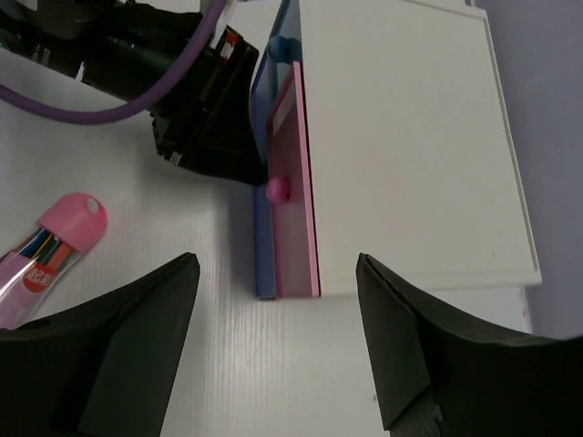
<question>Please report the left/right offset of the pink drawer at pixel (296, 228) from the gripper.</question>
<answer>Approximately 0.3 in to the right.</answer>
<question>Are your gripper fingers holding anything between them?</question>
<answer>No, there is nothing between my gripper fingers.</answer>
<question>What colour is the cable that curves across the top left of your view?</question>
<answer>Purple</answer>
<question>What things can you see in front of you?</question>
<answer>A small drawer unit, a capped tube of pens or markers, a black mechanical device, a cable</answer>
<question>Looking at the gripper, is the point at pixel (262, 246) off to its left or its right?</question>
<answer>Should be left.</answer>
